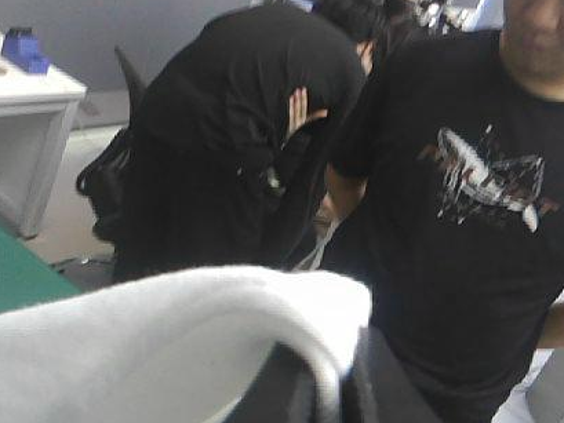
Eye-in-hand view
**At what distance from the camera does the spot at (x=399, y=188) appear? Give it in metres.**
0.938

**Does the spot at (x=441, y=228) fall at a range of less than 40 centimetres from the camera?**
No

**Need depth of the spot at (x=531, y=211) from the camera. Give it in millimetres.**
850

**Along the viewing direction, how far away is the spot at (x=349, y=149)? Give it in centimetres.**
104.5

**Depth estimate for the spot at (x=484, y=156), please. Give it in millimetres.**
860

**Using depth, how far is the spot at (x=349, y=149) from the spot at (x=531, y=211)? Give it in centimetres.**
30.4

